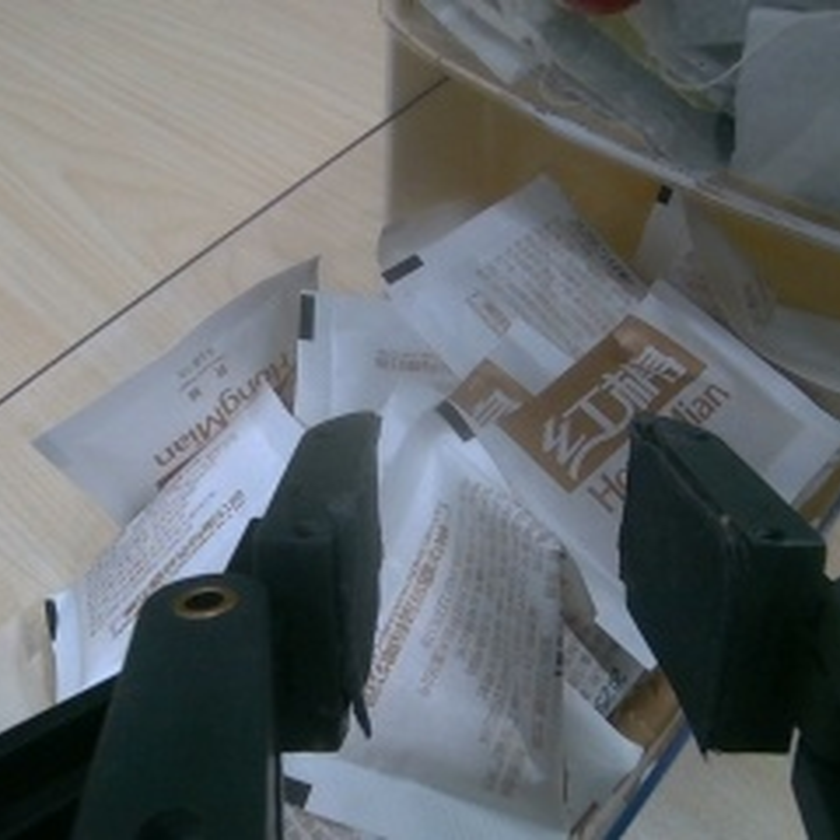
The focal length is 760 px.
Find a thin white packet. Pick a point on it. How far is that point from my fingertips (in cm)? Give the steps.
Where the fingertips would meet: pixel (493, 464), depth ≈ 11.2 cm
Thin white packet: pixel (523, 267), depth ≈ 16.9 cm
Forward = object depth − fingertip depth = 16.9 − 11.2 = 5.7 cm
Right of the fingertips ≈ 1.1 cm
Down from the fingertips ≈ -4.0 cm
Total distance = √(forward² + right² + down²) = √(5.7² + 1.1² + (-4.0)²) = 7.0 cm
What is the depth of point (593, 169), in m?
0.175
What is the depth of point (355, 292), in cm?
16.8
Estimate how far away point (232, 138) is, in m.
0.320
